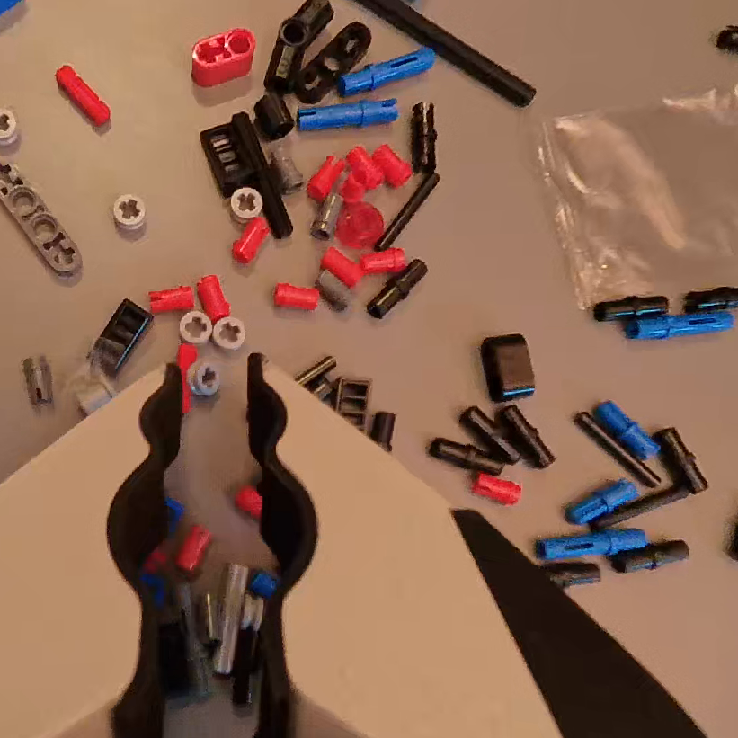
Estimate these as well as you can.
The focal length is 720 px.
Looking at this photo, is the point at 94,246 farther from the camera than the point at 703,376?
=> No.
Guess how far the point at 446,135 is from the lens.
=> Approx. 0.192 m.
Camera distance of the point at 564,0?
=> Approx. 0.209 m.
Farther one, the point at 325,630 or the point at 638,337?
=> The point at 638,337.
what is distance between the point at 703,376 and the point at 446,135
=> Approx. 0.085 m.
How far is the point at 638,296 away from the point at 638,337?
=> Approx. 0.011 m.
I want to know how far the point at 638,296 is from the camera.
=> Approx. 0.195 m.
